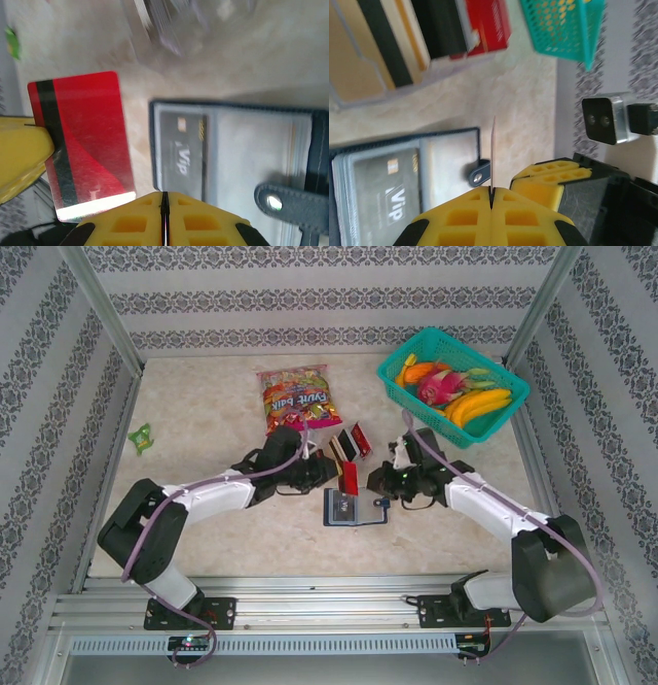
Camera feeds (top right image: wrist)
How far off is point (533, 175) from whoever took this picture?
approximately 165 millimeters

Tell me the distance from the viewpoint to point (598, 49).
approximately 553 millimeters

Could you work out the distance between point (628, 47) and point (636, 105)?
approximately 479 millimeters

